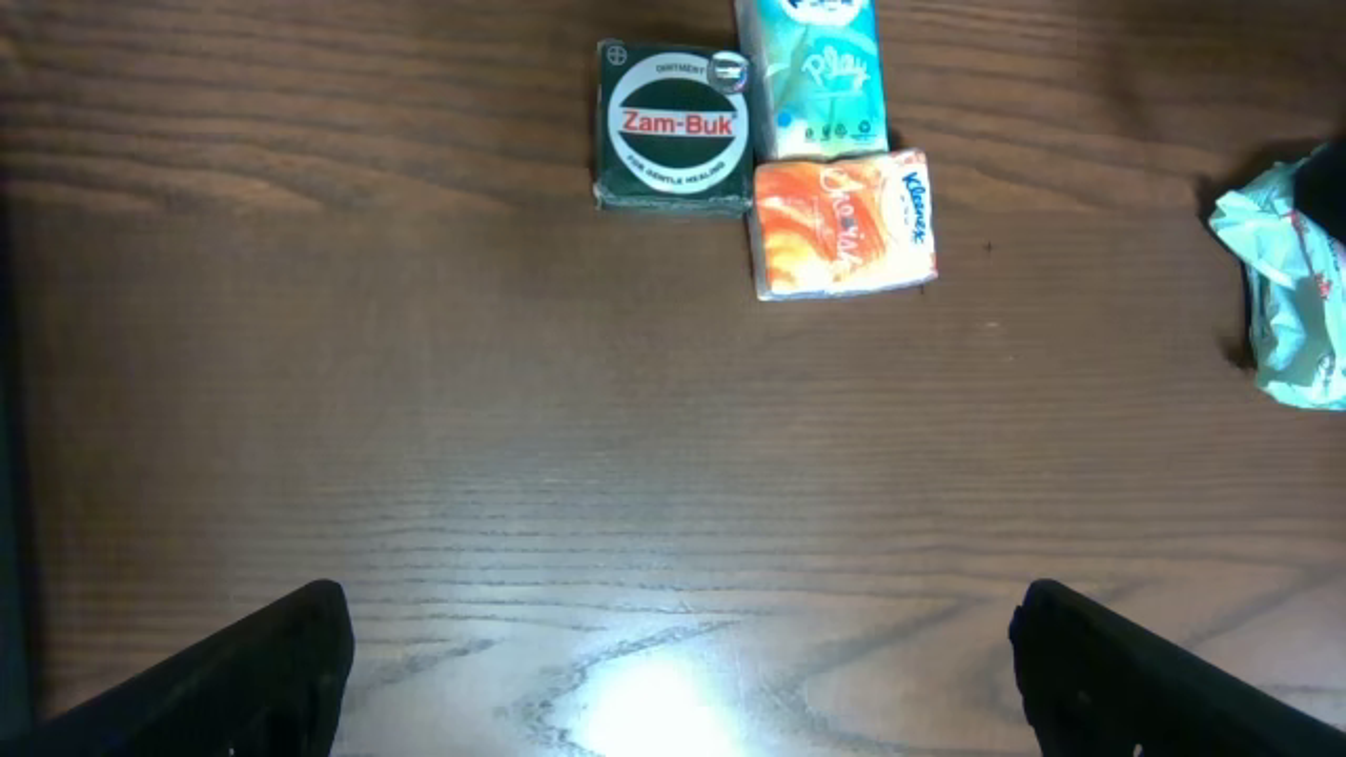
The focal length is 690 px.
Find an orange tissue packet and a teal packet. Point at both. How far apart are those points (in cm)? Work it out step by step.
Orange tissue packet: pixel (844, 219), depth ≈ 27.2 cm
Teal packet: pixel (806, 38), depth ≈ 26.7 cm
Offset in the image plane ≈ 7.2 cm
Depth offset = 27.2 − 26.7 = 0.5 cm
Straight-line distance = √(offset in the image plane² + depth offset²) = √(7.2² + 0.5²) = 7.2 cm
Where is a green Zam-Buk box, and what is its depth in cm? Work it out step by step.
Position in the image: (676, 144)
Edges: (672, 211), (677, 47)
Span in pixels = √((677 − 672)² + (211 − 47)²) = 164 px
True span ≈ 6.5 cm
Distance = focal length × true span / span in pixels = 690 × 6.5 / 164 = 27.3 cm
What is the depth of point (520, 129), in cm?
28.6
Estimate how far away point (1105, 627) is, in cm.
7.7
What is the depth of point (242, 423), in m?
0.276
